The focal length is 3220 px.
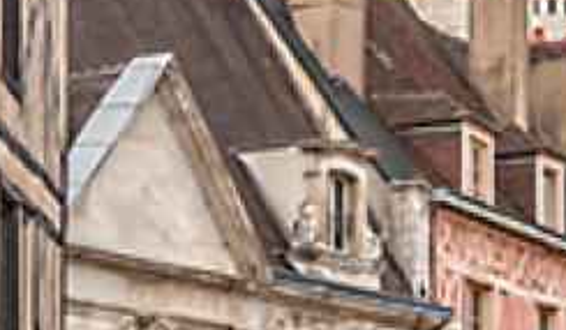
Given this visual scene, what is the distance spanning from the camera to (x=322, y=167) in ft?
111

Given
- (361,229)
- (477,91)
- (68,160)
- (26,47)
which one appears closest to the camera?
(26,47)

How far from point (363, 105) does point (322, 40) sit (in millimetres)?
1385

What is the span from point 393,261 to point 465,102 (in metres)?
6.63

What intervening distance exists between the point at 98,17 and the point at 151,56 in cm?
328

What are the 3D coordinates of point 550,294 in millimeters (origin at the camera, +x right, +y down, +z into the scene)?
(3283, 1587, 39403)

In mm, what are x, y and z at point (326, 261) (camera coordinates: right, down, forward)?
(458, 1011, 33580)

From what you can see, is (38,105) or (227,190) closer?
(38,105)

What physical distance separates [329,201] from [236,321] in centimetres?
273

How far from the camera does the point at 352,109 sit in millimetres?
37493

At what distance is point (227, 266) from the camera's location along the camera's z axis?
31223 mm

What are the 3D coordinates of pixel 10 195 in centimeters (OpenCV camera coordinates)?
(-181, 20, 2146)

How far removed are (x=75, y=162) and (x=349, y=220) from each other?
594 centimetres

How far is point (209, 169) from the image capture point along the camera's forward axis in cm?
3059

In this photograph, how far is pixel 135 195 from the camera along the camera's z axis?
29936 millimetres

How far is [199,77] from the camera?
3511 centimetres

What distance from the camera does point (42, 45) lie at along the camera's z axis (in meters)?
23.6

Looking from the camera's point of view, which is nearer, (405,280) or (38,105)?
(38,105)

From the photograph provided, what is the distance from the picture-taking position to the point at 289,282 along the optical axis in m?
32.2

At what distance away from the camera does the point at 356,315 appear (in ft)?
111

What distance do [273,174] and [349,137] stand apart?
2.55 meters

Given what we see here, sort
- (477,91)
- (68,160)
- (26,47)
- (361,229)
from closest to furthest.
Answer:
(26,47) → (68,160) → (361,229) → (477,91)

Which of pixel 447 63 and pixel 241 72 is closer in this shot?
pixel 241 72
